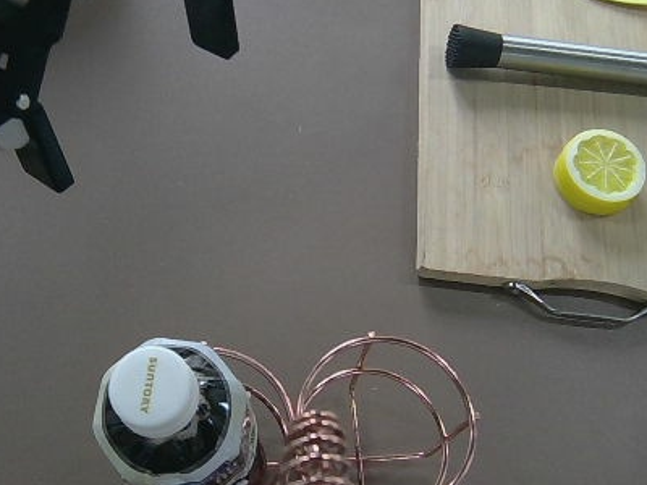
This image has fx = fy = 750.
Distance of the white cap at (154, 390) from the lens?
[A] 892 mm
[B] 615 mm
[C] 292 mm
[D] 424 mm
[C]
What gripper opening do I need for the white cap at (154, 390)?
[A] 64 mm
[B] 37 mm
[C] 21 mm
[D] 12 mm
[B]
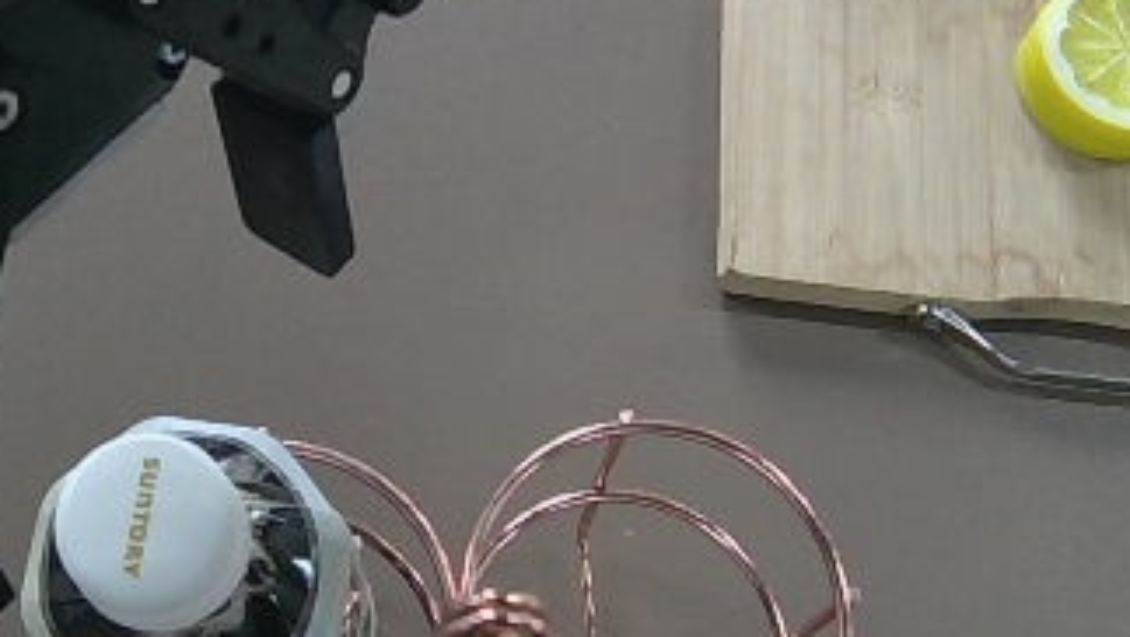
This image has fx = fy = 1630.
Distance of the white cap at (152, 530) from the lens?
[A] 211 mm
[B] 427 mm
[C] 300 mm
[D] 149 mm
[C]
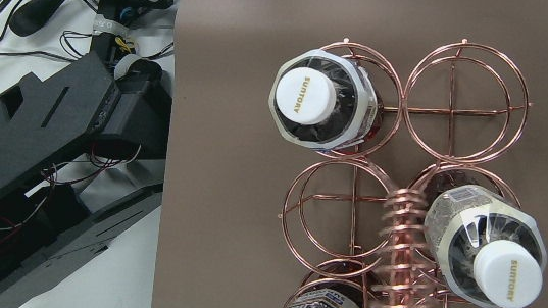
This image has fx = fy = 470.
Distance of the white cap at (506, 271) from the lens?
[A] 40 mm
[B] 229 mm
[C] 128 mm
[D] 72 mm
[B]
